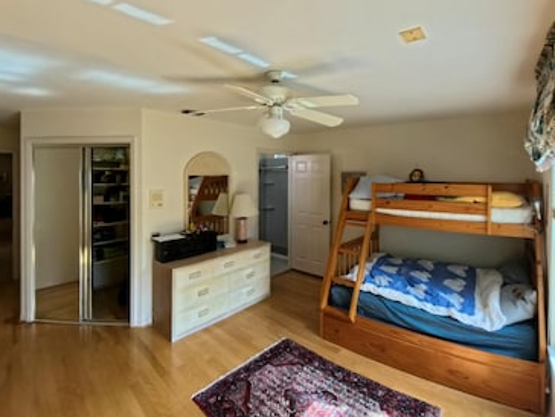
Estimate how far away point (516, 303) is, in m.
2.39
